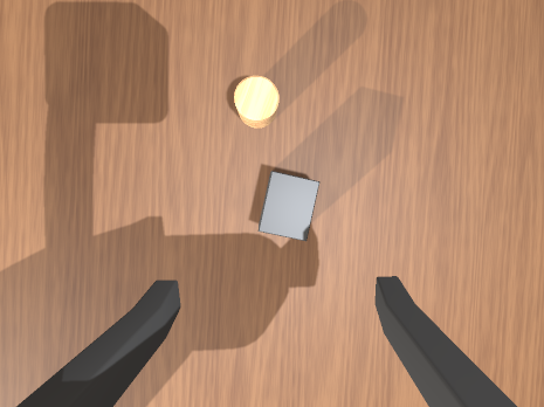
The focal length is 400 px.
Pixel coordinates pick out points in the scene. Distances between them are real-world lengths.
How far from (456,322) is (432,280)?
4.0cm

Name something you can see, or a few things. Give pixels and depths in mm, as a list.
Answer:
- block (288,206): 261 mm
- cylinder (256,101): 256 mm

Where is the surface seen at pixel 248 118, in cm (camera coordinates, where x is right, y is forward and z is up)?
(-1.4, 25.8, 5.4)

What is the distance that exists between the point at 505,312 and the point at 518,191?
0.10 metres

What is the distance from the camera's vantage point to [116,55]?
0.971 ft

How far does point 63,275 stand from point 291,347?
0.570 feet

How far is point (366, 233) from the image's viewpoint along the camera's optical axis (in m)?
0.31

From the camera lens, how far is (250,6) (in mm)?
295

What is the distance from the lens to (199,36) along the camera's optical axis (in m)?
0.30

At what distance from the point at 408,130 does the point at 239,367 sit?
223mm

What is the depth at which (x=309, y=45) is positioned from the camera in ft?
0.98

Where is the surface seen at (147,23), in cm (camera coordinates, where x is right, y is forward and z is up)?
(-8.8, 29.5, 13.0)

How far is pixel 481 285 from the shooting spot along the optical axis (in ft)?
1.02

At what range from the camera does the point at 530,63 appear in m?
0.30

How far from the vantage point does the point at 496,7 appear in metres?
0.30
